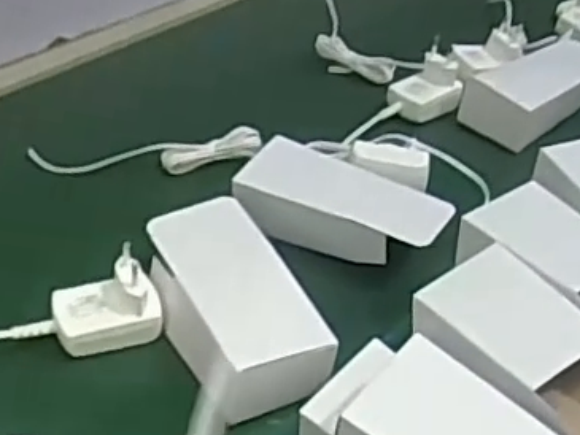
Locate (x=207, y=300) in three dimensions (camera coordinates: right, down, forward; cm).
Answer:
(-4.8, 4.9, 53.8)

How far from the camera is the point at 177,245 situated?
56.5 cm

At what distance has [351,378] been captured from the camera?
1.550 feet

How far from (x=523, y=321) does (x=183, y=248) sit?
212 mm

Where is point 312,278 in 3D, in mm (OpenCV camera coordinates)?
(15, 43, 637)

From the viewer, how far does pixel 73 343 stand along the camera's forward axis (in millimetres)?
541

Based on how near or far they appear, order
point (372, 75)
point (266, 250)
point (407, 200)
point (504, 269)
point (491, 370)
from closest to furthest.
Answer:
point (491, 370)
point (504, 269)
point (266, 250)
point (407, 200)
point (372, 75)

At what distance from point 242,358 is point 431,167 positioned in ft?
0.84

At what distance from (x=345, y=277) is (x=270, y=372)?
0.443ft

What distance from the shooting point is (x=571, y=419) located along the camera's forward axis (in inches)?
18.82

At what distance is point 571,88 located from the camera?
764 mm

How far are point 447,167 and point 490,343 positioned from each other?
0.803 ft

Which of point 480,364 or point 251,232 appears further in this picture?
point 251,232

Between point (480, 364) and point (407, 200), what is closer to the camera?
point (480, 364)

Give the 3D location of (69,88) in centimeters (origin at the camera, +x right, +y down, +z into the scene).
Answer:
(-19.2, -11.2, 82.0)

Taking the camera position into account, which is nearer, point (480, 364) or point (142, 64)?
point (480, 364)

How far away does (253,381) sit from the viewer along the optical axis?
0.51 meters

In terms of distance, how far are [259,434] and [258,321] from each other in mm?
64

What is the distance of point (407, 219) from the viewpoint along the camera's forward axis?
0.60m

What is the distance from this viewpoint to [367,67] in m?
0.84

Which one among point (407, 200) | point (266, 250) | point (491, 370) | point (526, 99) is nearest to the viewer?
point (491, 370)

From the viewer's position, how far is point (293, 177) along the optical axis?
633 millimetres

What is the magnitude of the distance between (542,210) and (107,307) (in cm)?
26.5
